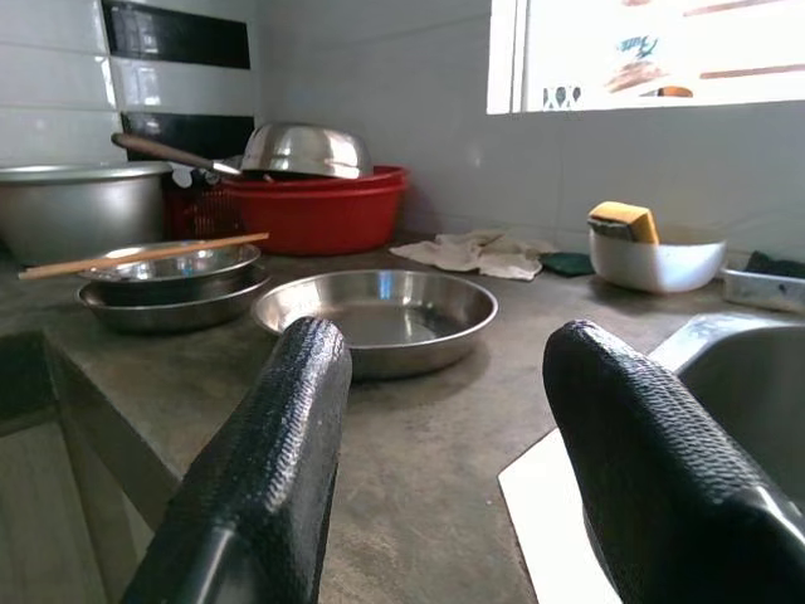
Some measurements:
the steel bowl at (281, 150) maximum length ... 17.6 centimeters
